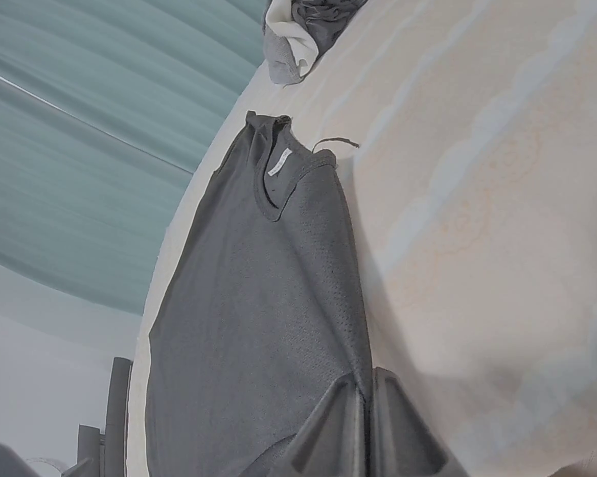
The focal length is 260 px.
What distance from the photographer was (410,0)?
0.188 m

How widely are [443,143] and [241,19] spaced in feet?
5.505

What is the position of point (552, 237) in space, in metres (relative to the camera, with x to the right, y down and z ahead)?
(0.072, 0.000, 0.054)

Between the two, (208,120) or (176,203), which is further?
(176,203)

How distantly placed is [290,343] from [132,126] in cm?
182.8

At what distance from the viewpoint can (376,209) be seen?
0.407 feet

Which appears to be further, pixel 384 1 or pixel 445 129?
pixel 384 1

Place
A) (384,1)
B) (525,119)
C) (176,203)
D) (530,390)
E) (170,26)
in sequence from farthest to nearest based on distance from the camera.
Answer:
1. (176,203)
2. (170,26)
3. (384,1)
4. (525,119)
5. (530,390)

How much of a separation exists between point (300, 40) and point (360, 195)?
1.020 ft

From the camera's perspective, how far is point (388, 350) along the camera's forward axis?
92 mm

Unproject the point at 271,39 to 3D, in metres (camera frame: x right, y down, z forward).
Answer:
(-0.054, -0.295, 0.346)

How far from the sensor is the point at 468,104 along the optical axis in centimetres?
9.5

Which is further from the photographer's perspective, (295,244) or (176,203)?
(176,203)

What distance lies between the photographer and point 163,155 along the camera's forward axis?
1.618 m

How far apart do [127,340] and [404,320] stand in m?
2.805

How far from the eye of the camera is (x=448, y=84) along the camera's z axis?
0.361ft

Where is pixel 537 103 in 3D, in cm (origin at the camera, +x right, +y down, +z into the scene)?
(8.6, -5.2, 6.6)

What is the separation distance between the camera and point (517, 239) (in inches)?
2.50

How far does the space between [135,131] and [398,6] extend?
174.1 centimetres

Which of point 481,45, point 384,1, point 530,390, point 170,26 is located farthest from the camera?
point 170,26

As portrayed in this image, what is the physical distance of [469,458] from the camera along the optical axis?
0.181 ft

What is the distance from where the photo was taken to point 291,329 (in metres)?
0.143

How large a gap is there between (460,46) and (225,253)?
28.0 cm
